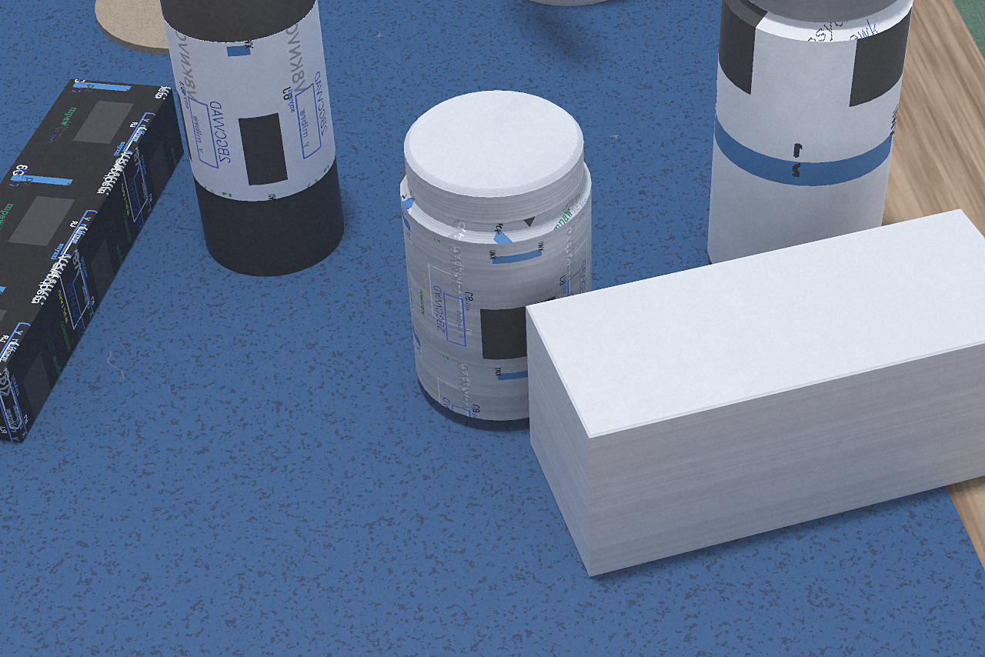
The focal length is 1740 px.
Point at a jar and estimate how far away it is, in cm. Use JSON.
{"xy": [490, 241], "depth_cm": 59.5}
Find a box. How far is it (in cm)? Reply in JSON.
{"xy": [761, 389], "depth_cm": 56.8}
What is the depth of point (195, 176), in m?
0.715
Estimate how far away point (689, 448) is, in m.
0.572
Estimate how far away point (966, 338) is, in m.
0.583
